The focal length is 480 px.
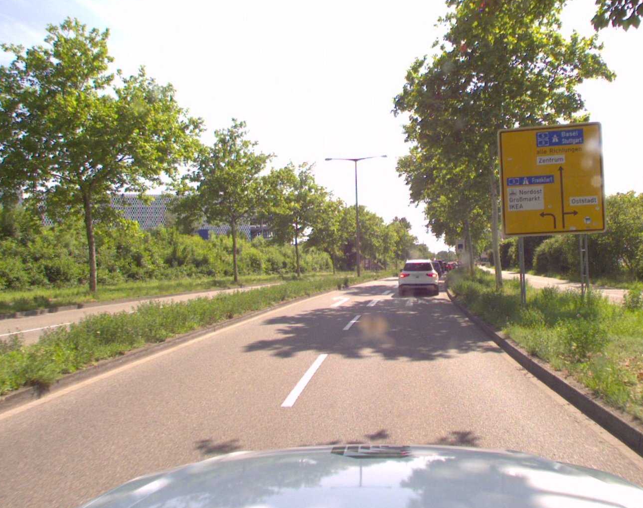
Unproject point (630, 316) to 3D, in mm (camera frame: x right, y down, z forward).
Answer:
(7123, 1409, 10495)

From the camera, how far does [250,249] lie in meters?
74.7

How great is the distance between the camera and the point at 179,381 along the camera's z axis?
21.5 ft

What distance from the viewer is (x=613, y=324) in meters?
9.13

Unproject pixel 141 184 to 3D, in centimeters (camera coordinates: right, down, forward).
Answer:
(-963, -374, 2731)

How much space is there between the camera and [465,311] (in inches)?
538

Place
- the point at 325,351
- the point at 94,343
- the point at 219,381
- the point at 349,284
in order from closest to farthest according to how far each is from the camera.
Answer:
the point at 219,381, the point at 94,343, the point at 325,351, the point at 349,284

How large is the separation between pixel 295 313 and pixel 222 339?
525 cm

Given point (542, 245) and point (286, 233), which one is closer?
point (542, 245)

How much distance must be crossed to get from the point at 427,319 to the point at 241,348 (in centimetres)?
561

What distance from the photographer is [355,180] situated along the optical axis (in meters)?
39.9

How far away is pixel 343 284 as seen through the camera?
96.8ft

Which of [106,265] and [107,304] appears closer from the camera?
[107,304]

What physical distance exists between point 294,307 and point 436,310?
5169 millimetres

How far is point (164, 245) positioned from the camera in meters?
55.5

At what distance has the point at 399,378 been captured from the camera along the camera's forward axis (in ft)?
20.9

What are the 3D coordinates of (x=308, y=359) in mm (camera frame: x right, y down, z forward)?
(-180, 1685, 7835)

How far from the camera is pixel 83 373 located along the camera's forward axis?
265 inches

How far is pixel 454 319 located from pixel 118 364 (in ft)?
27.3

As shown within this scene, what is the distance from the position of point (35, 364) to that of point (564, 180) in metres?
13.0

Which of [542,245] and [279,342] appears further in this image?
[542,245]

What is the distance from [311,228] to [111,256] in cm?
2144

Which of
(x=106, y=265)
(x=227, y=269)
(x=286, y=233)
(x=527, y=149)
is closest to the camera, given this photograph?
(x=527, y=149)
